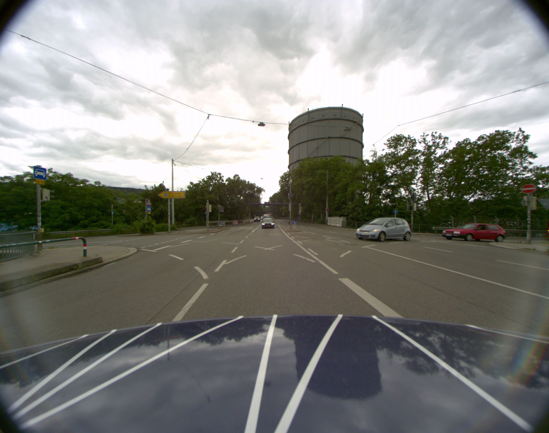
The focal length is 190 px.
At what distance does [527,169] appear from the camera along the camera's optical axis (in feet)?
82.4

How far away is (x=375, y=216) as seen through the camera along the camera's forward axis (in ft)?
99.5

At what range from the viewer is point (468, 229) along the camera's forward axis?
50.2ft

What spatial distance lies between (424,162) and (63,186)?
53.0 m

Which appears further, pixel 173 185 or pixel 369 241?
pixel 173 185

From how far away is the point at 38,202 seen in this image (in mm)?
22386

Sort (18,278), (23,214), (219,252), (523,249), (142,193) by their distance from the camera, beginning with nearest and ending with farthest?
(18,278), (219,252), (523,249), (23,214), (142,193)

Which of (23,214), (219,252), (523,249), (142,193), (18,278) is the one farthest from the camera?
(142,193)

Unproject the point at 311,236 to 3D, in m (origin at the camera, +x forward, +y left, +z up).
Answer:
(15.61, -2.88, -1.45)

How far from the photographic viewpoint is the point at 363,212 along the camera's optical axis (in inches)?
1045

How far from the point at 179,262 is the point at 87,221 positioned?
24.6 meters

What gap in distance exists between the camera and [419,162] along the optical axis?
30943 millimetres

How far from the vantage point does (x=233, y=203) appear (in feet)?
176

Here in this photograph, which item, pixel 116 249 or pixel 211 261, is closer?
pixel 211 261

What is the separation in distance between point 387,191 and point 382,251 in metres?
30.0

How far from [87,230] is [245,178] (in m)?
41.5

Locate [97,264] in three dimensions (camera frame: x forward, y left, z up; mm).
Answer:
(6592, 6073, -1555)

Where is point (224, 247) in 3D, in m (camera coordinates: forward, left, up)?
(10.87, 2.88, -1.60)

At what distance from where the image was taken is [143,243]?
13784mm

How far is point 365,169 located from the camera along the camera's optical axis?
1179 inches

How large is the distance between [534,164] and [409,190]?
13948 mm

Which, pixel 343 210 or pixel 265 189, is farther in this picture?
pixel 265 189

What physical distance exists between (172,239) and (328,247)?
13.0m
